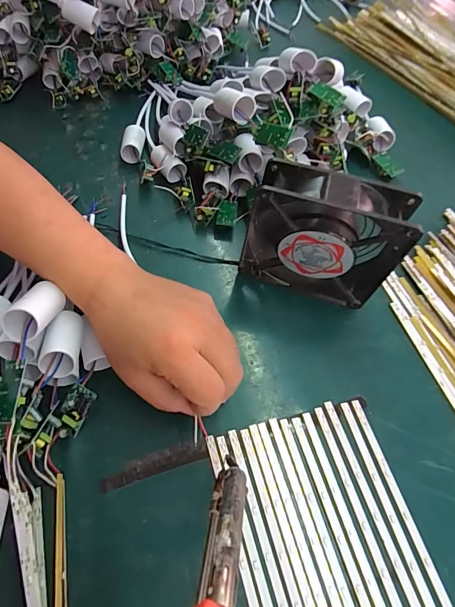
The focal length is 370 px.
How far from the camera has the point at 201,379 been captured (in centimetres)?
23.9

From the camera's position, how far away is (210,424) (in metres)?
0.303

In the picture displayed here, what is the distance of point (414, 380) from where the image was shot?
347 mm

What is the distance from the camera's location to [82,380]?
290 mm

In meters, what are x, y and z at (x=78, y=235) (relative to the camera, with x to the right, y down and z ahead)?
(-0.118, -0.054, 0.268)

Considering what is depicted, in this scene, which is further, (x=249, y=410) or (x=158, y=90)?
(x=158, y=90)

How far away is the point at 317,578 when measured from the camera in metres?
0.275

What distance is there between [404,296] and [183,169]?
0.875 feet

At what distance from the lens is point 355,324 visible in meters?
0.365

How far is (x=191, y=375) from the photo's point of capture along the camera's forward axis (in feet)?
0.778

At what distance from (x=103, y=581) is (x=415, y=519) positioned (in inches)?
8.41

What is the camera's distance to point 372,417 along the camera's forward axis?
0.328 meters

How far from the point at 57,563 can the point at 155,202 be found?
328mm

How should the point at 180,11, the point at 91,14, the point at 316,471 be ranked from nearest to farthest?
the point at 316,471
the point at 91,14
the point at 180,11

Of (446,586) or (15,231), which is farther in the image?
(446,586)

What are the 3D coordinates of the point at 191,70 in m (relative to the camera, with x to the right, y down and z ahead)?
(-0.059, -0.368, 0.528)

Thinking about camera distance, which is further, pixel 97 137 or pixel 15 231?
pixel 97 137

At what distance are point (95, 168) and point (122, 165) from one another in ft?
0.113

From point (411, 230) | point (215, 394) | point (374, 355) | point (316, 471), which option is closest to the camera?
point (215, 394)

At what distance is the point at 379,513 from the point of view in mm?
297

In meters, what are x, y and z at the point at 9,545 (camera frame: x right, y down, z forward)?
(-0.146, 0.156, 0.252)

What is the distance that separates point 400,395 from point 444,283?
12.8 cm

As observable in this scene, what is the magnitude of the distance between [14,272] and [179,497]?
25.0 cm
